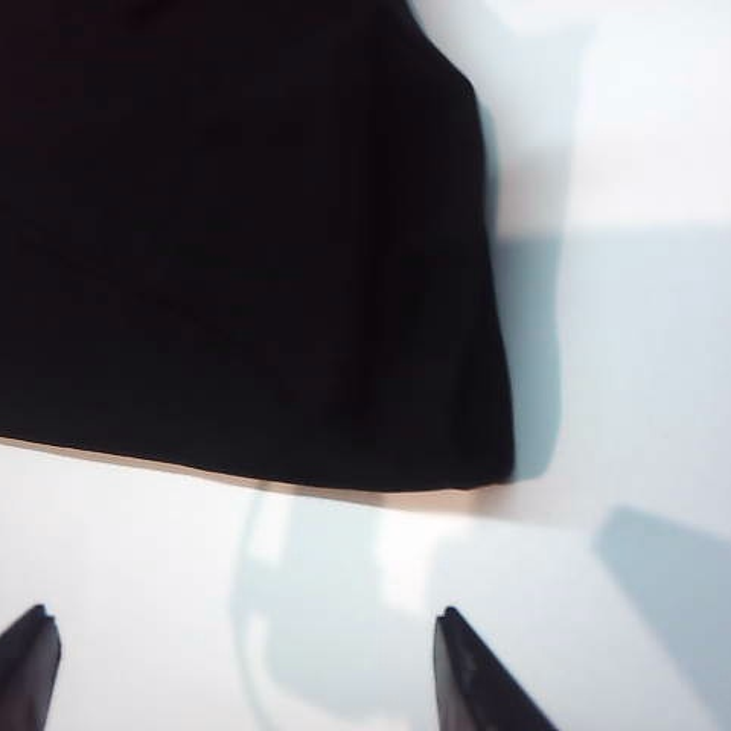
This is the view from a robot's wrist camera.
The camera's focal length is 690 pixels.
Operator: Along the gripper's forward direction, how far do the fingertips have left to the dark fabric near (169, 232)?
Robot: 179 millimetres
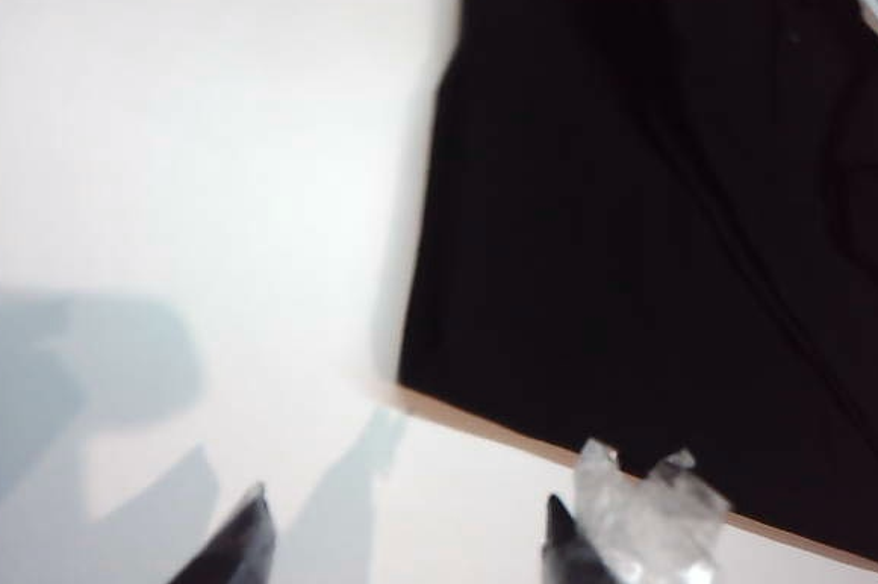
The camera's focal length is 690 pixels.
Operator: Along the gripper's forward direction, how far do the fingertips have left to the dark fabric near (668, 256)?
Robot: 196 millimetres
